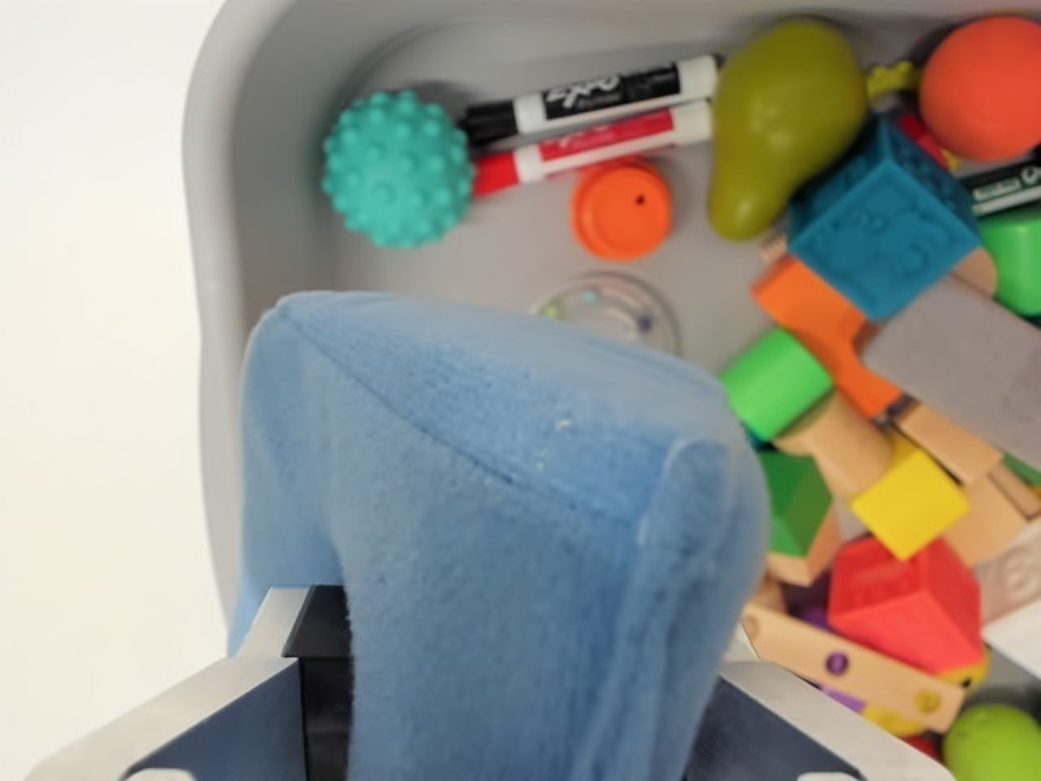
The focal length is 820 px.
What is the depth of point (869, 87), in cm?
38.7
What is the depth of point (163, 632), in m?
0.487
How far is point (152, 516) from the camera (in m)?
0.465
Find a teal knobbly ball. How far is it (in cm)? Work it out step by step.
Position in the image: (399, 170)
Edges: (398, 93), (398, 246)
Size in the image = 246 - 93 = 153 px
Physical size ~ 6.4 cm
Depth = focal length * physical size / size in the image = 820 * 6.4 / 153 = 34.3 cm
